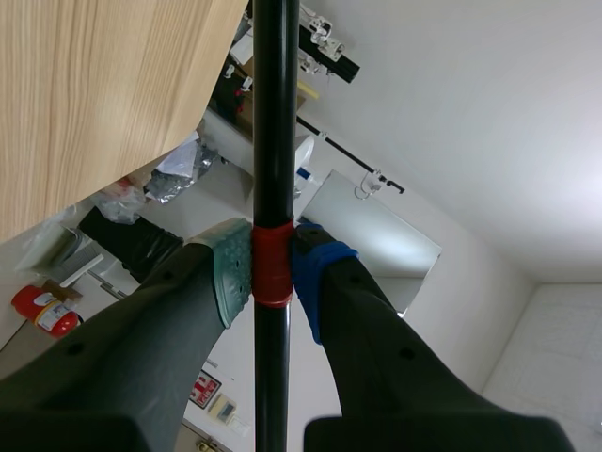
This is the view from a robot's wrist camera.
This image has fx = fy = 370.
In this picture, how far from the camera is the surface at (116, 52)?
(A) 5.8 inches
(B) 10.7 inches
(B) 10.7 inches
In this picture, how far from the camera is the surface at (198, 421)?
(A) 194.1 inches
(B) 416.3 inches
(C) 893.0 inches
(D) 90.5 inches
(D) 90.5 inches
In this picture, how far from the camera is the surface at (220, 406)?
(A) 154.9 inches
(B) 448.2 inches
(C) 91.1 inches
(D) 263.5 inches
(C) 91.1 inches
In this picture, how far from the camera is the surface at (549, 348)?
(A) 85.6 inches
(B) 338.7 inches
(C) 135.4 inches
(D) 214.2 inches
(A) 85.6 inches
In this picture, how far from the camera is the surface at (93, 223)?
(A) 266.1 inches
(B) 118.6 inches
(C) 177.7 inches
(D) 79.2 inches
(D) 79.2 inches
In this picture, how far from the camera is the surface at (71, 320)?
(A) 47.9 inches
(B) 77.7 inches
(B) 77.7 inches
